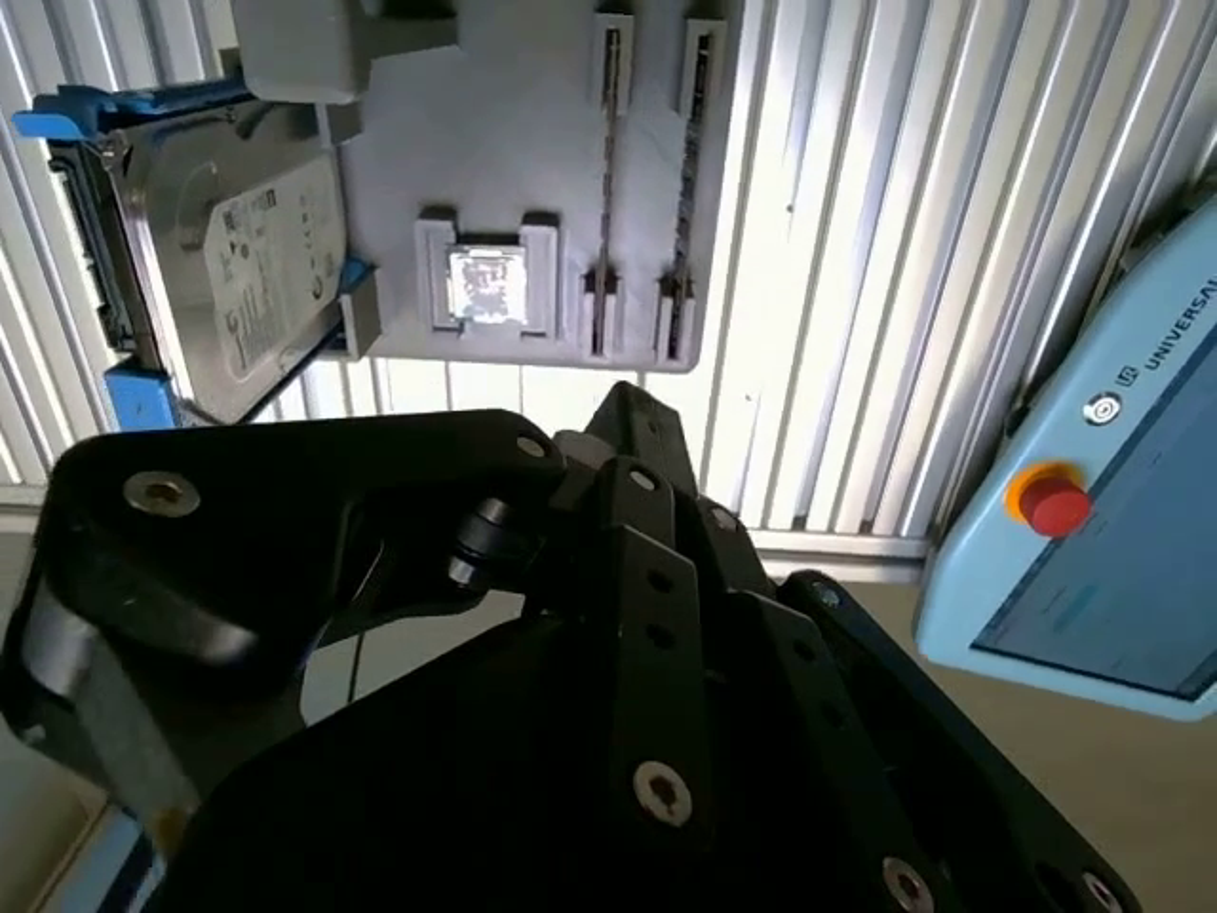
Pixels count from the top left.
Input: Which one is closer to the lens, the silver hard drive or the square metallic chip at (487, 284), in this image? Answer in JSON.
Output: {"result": "silver hard drive"}
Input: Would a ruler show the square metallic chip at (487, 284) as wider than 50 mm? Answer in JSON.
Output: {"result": false}
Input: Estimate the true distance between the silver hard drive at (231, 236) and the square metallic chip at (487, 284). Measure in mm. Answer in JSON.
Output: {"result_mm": 123}
